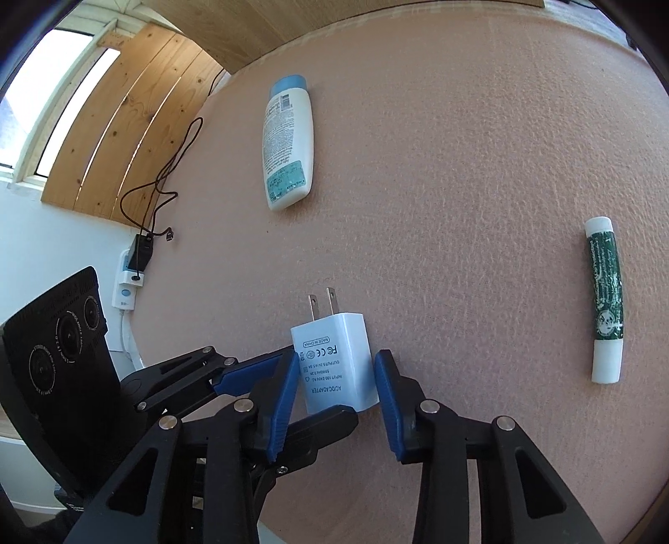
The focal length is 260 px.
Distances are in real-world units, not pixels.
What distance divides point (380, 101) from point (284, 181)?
94 millimetres

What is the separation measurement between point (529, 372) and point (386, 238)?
10.0 cm

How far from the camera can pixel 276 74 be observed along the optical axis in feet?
0.81

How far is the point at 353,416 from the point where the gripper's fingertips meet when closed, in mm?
35

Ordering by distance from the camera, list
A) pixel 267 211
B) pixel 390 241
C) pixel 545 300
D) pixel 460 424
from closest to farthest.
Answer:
pixel 460 424
pixel 545 300
pixel 390 241
pixel 267 211

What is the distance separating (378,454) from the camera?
11.9 cm

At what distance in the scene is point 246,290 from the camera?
0.20m

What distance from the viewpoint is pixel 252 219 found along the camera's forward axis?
0.672 ft

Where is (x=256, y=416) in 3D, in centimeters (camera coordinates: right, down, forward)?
(-2.5, 4.0, 7.3)

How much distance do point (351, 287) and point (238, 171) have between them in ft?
0.61

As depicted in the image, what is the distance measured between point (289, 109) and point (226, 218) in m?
0.12

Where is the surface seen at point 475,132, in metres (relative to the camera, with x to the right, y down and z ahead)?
(0.079, -0.090, 0.111)

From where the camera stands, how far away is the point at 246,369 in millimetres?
130

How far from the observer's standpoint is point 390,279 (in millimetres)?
131

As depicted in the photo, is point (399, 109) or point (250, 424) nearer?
point (250, 424)

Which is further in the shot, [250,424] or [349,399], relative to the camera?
[349,399]

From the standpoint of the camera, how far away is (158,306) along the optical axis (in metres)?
0.32

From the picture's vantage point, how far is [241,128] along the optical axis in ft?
0.85

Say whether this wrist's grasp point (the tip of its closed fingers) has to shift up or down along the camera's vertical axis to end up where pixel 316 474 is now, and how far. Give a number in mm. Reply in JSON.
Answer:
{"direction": "down", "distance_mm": 84}

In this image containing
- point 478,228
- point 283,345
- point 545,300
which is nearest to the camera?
point 545,300

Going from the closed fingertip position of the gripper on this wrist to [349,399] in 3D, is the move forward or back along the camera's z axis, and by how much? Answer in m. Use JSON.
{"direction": "back", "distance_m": 0.021}

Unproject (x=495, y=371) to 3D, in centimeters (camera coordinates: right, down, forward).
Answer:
(7.2, 3.6, 9.6)

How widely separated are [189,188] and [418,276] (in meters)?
0.35

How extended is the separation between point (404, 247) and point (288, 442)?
10.6 centimetres

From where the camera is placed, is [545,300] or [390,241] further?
[390,241]

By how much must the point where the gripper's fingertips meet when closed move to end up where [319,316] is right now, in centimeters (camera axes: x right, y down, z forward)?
(-1.1, -2.1, 2.4)

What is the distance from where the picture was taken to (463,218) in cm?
11.3
